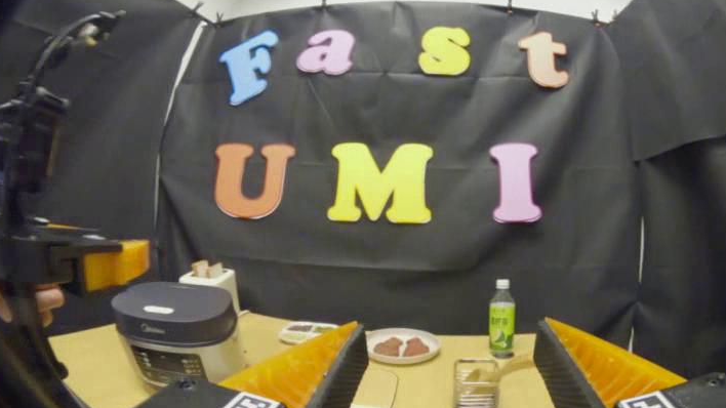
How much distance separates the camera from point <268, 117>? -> 1157 mm
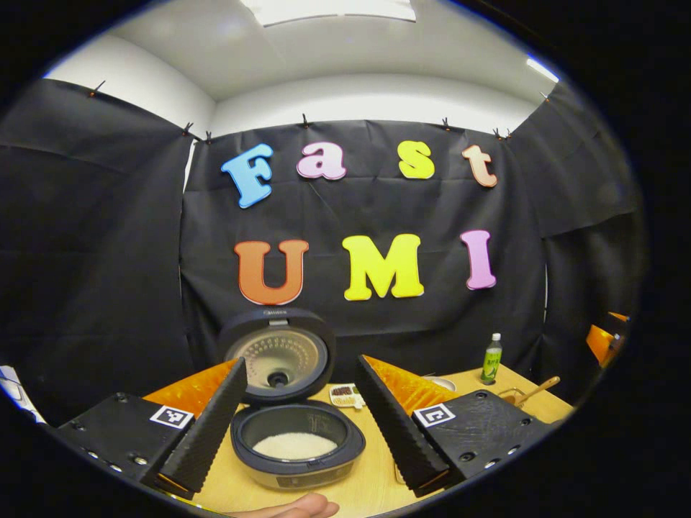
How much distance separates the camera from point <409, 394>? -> 96 mm
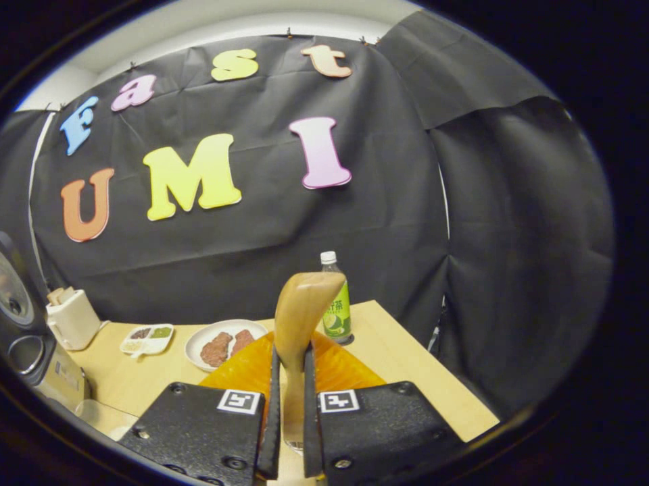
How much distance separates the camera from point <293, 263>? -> 697 mm
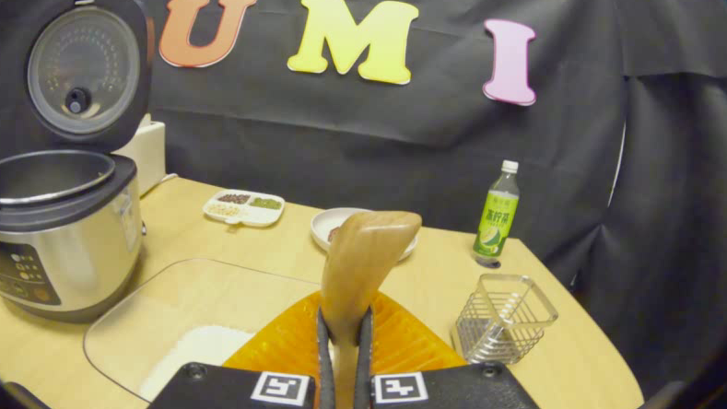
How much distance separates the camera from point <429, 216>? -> 839 mm
